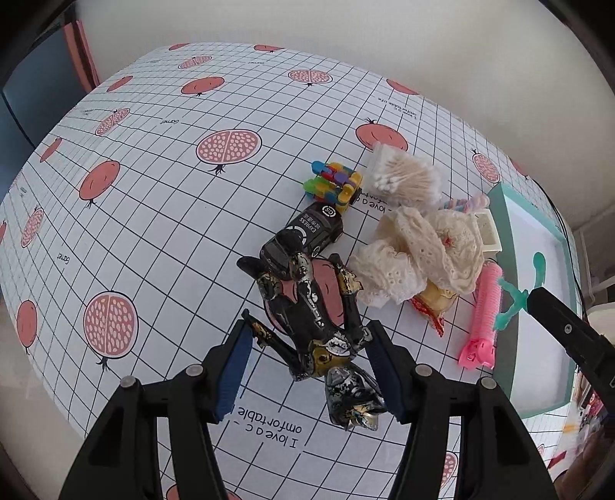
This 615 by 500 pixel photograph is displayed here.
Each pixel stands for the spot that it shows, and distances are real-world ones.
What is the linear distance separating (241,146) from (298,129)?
0.230 ft

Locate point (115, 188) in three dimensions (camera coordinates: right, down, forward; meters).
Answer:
(-0.218, -0.087, 0.193)

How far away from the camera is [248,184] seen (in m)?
0.21

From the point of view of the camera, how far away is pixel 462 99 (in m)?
0.33

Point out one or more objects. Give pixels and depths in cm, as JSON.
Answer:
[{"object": "checked tablecloth", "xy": [153, 215], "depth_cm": 18.8}]

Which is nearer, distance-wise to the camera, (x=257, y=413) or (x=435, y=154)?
(x=257, y=413)

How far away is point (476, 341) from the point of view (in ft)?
0.54

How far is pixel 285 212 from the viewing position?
0.665ft

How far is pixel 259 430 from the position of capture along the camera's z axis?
14.0 cm

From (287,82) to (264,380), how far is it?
0.39 meters

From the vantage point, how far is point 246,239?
0.624ft

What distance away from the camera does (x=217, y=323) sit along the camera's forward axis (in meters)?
0.17

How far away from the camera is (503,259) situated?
20.4 cm

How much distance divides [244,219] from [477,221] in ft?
0.78

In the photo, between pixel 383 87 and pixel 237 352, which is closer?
pixel 237 352

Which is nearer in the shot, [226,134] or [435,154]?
[226,134]

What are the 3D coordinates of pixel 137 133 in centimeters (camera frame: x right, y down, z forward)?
(-23.3, -18.0, 22.4)

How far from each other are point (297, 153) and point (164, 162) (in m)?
0.15
